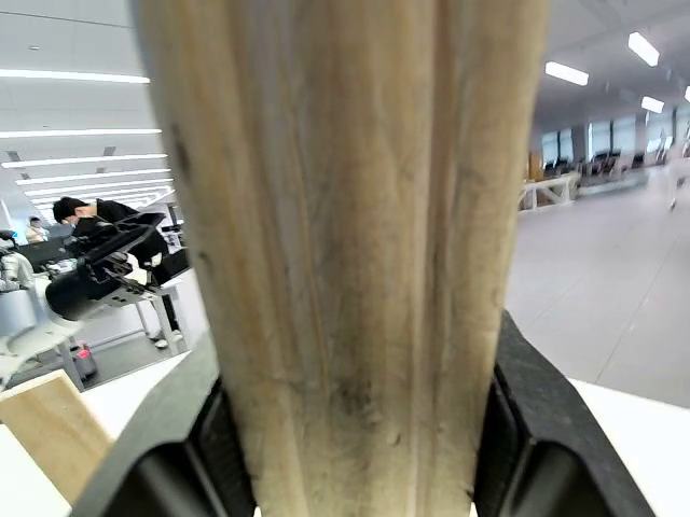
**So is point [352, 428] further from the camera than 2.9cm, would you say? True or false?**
true

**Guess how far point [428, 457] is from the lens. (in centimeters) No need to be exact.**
6

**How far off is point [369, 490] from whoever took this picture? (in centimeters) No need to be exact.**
7

